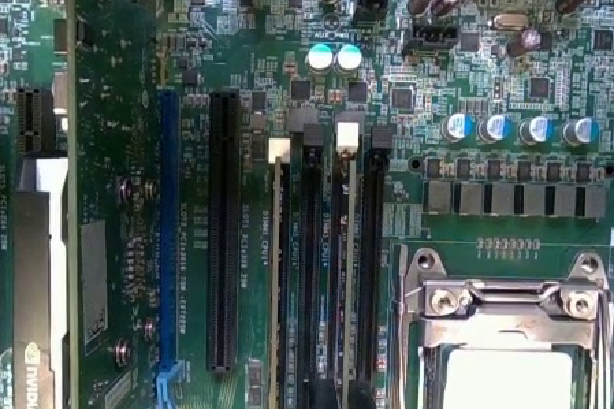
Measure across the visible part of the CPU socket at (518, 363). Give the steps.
Actual size ≈ 6.6 cm
Edges: (420, 361), (613, 366)
Size in the image = √((613 − 420)² + (366 − 361)²) = 193 px
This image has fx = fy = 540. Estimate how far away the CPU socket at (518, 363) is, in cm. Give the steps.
Distance from the camera = focal length × actual size / size in the image = 540 × 6.6 / 193 = 18.5 cm
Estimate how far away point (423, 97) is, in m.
0.178
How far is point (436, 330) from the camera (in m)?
0.177
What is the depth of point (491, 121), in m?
0.171
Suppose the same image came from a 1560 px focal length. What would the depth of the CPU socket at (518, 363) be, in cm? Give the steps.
Distance from the camera = focal length × actual size / size in the image = 1560 × 6.6 / 193 = 53.3 cm
